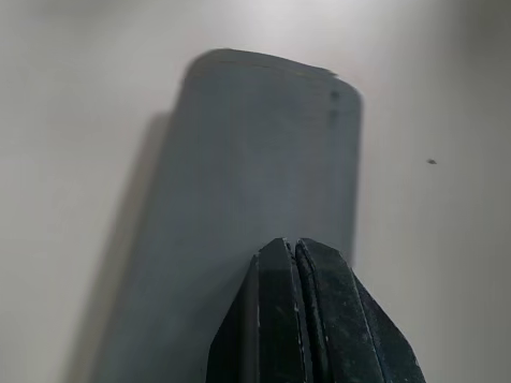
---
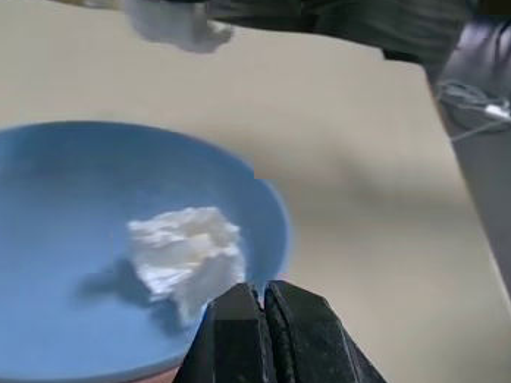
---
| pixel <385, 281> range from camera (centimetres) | 29 |
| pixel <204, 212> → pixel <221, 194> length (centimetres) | 4 |
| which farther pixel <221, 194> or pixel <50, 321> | pixel <221, 194> |
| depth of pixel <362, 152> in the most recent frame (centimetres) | 41 |
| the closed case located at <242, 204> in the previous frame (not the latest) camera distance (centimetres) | 10 |
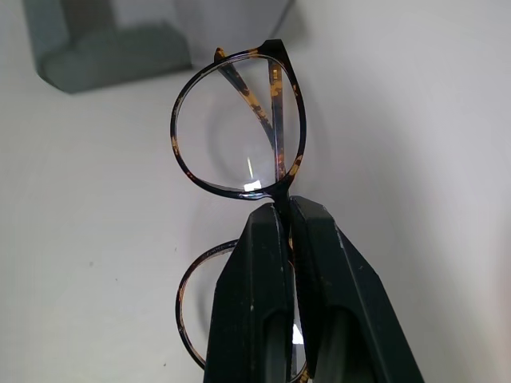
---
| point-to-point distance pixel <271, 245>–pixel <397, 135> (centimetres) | 12 |
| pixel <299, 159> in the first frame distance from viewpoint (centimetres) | 11 |
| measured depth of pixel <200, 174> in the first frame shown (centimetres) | 11 |
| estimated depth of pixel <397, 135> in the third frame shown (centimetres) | 17 |
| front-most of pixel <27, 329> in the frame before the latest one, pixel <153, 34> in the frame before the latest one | pixel <27, 329> in the frame before the latest one |
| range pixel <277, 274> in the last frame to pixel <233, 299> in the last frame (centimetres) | 1 |
